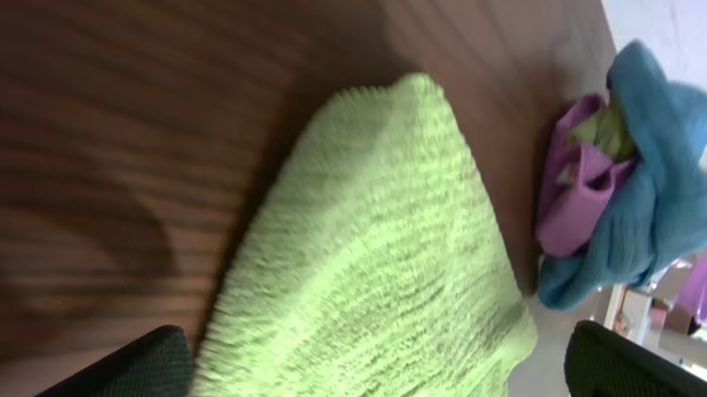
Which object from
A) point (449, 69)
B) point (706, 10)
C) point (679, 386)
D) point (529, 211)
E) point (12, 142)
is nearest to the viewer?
point (679, 386)

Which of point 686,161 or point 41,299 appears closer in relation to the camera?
point 41,299

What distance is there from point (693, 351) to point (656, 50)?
4.387 feet

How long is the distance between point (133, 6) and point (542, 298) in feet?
1.336

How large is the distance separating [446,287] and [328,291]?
3.53 inches

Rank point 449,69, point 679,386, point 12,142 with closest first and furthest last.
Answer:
point 679,386
point 12,142
point 449,69

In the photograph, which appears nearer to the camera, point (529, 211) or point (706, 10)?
point (529, 211)

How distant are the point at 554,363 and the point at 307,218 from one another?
1.884 ft

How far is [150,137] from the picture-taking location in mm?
103

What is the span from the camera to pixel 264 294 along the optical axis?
0.124 meters

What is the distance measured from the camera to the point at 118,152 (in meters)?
0.098

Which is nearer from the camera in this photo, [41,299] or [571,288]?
[41,299]

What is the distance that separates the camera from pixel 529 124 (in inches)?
11.79

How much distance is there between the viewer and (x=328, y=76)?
142 mm

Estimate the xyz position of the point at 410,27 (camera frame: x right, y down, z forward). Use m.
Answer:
(0.024, -0.071, 0.170)

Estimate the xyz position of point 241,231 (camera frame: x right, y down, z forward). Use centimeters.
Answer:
(-3.4, 1.0, 12.9)

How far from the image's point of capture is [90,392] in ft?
0.214

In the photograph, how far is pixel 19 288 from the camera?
0.089 meters

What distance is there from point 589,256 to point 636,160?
84 mm

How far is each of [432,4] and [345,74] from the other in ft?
0.204

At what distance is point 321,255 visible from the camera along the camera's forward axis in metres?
0.134

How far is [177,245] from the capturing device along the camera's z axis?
11.4cm

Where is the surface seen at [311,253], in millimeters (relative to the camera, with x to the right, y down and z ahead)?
(-13, 17, 129)
